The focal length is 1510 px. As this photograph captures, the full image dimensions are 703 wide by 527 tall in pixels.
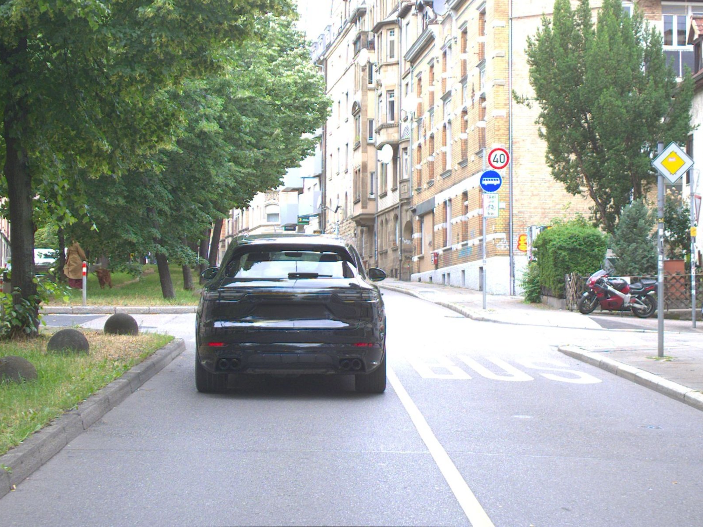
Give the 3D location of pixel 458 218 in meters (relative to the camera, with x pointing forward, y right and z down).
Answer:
(64.42, 4.58, -1.92)

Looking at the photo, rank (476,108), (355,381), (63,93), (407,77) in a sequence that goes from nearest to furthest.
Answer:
(355,381)
(63,93)
(476,108)
(407,77)

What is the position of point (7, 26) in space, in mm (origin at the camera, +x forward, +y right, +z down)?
(17658, -4049, -2782)

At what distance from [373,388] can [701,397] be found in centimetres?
350

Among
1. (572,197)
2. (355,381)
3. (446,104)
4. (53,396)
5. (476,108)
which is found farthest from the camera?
(446,104)

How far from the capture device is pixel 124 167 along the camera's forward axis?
70.0 feet

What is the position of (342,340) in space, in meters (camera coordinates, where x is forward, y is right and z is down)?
(14.38, -0.08, 0.73)

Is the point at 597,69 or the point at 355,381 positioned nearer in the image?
the point at 355,381

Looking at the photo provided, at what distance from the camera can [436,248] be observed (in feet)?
235

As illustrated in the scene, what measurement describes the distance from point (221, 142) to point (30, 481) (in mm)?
28427

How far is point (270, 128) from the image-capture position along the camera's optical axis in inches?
1703

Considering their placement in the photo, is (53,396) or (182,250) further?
(182,250)

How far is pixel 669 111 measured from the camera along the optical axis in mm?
41007

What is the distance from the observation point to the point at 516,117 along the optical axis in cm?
5332

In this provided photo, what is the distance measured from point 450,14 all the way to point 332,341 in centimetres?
4936

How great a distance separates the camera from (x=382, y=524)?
8370 mm

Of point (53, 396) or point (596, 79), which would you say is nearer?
point (53, 396)

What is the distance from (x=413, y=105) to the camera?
7712 cm

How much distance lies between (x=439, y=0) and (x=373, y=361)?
2208 inches

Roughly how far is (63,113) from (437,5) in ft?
167

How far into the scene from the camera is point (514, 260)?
2091 inches

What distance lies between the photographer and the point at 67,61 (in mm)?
19946

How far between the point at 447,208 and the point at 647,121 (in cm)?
2578
